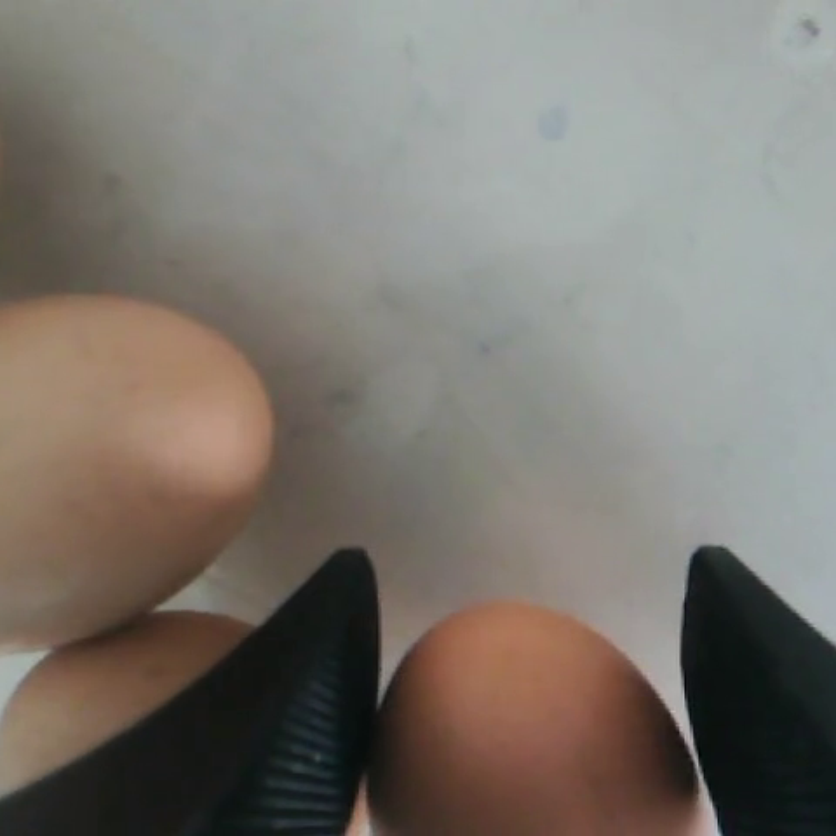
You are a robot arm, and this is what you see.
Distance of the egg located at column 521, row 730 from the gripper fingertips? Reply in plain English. Approximately 26 mm.
